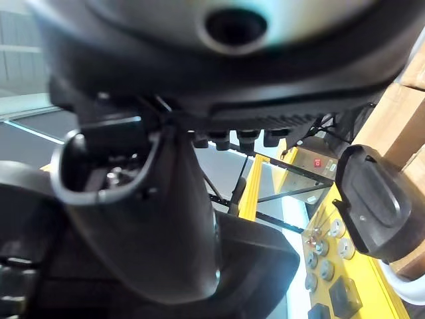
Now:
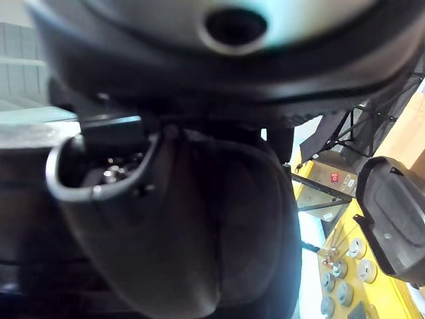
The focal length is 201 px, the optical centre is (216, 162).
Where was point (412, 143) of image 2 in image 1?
[387, 132]
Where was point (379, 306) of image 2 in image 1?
[357, 279]
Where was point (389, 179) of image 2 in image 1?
[365, 166]
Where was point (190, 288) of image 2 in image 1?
[192, 276]
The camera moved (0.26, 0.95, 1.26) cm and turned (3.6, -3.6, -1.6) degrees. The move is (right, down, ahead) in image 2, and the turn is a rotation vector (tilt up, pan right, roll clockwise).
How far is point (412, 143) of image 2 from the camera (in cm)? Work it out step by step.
Match in image 1: (387, 132)
Lens distortion: small
Corrected for the turn = (387, 132) rotated by (-3.6, 3.6, 1.6) degrees = (409, 149)
Parallax in y = 149 - 143 = 6 px, too small to triangulate
Depth ≈ 36.8 cm
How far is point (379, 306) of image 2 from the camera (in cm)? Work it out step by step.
Match in image 1: (357, 279)
Lens distortion: too large to triangulate
Depth ≈ 64.8 cm
